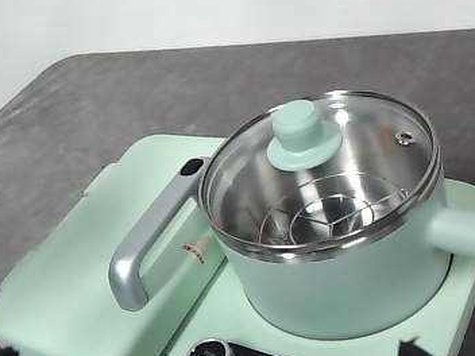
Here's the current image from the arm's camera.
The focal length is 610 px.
i need the depth for the lid at (319, 177)
Answer:
384 mm
Okay, and how long is the lid at (319, 177)?
Answer:
149 mm
I need the width of the lid at (319, 177).
Answer:
98 mm
